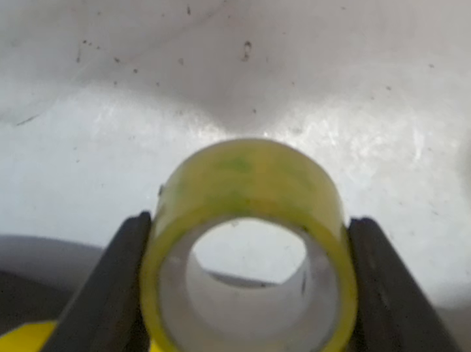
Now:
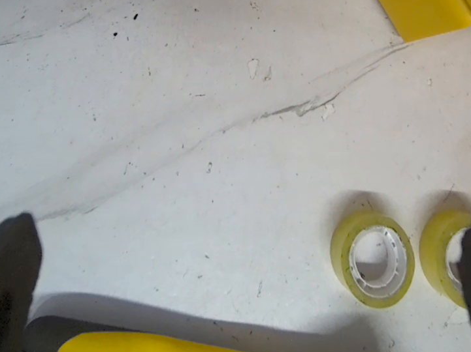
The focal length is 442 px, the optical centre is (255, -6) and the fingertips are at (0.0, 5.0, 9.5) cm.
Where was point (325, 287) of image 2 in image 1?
[464, 250]
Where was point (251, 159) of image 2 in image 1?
[335, 36]
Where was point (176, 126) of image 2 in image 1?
out of view
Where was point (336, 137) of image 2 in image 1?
out of view
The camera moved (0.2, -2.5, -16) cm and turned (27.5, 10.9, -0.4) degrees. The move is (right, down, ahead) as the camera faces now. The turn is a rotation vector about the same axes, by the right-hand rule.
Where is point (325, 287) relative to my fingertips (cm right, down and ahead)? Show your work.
In image 1: (464, 250)
Lens distortion: small
Without the rotation = (464, 250) rotated by (-27.5, -10.9, 0.4) degrees = (449, 634)
Disparity in y = 634 - 287 = 347 px
Pixels from centre = 634 - (-6) = 640 px
Depth = (focal length * move down - pixels from centre * move ahead) / disparity = (442 * (-2.5) - 640 * (-16)) / 347 = (-1105 - (-10240)) / 347 = 9135 / 347 = 26.3 cm
Right of the camera ≈ 4.2 cm
Down from the camera ≈ 16.4 cm
From the fingertips = (right, down, depth) - fingertips = (4.2, 16.4, 26.3) - (0.0, 5.0, 9.5) = (4.2, 11.4, 16.8) cm
Would the fingertips close on that exact spot? no
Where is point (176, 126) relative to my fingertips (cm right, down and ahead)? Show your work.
In image 1: out of view, so can't triangulate
Depth ≈ 26.5 cm
Right of the camera ≈ -4.8 cm
Down from the camera ≈ 7.4 cm
From the fingertips = (right, down, depth) - fingertips = (-4.8, 7.4, 26.5) - (0.0, 5.0, 9.5) = (-4.8, 2.4, 17.0) cm
Would the fingertips close on that exact spot? no
